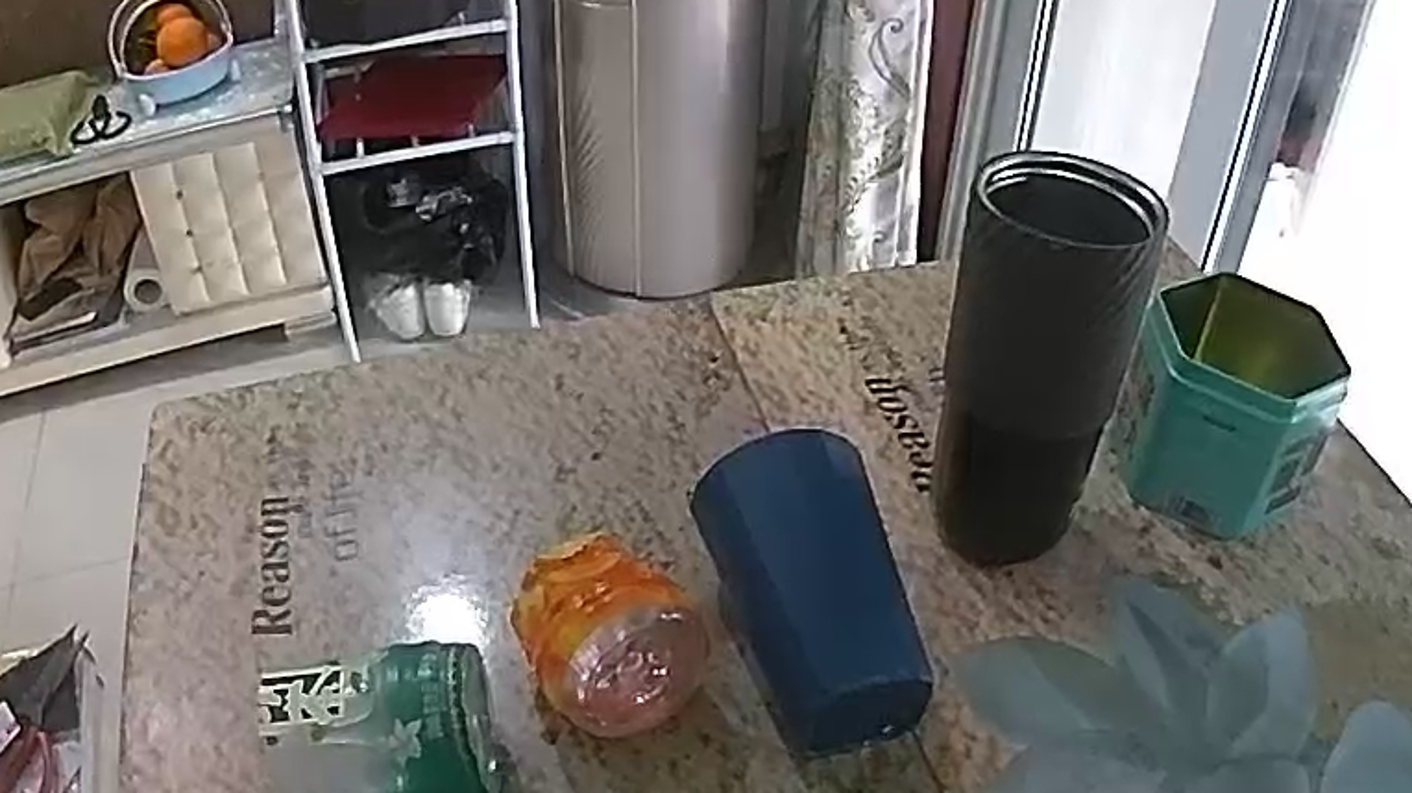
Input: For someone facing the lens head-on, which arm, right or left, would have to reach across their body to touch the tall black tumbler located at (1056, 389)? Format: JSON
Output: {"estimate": "right"}
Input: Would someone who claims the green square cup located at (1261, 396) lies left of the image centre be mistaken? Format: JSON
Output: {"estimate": "yes"}
